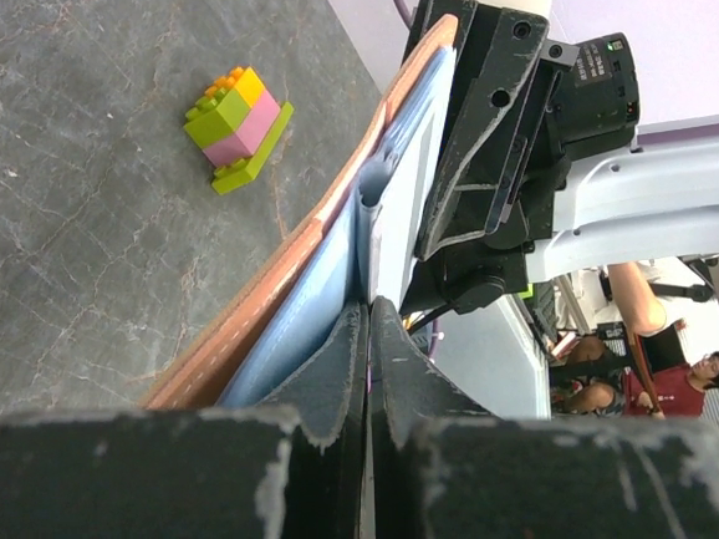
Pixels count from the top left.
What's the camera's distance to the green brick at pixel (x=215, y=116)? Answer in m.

about 0.343 m

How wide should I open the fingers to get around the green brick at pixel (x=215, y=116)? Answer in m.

about 0.042 m

